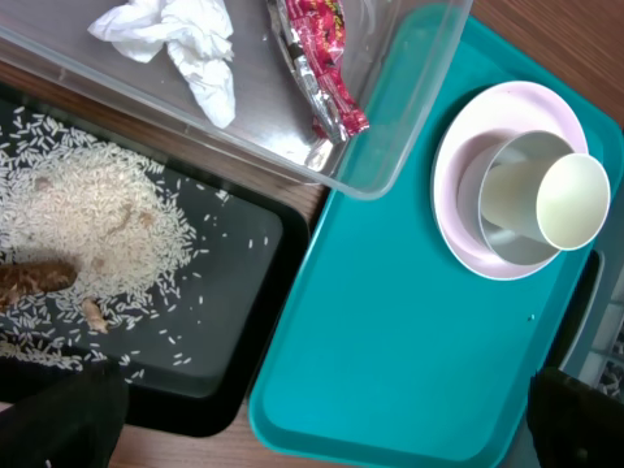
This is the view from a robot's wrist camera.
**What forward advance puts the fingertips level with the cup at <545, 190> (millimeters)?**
230 mm

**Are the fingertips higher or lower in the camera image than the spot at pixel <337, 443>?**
higher

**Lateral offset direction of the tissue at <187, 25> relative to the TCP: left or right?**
left

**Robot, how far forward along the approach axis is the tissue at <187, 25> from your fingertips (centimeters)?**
20.4 cm

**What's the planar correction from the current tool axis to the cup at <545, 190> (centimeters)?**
right: 16.3 cm and down: 3.7 cm

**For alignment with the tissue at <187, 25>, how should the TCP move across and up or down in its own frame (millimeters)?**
left: 83 mm and up: 74 mm

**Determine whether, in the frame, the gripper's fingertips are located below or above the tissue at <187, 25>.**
below

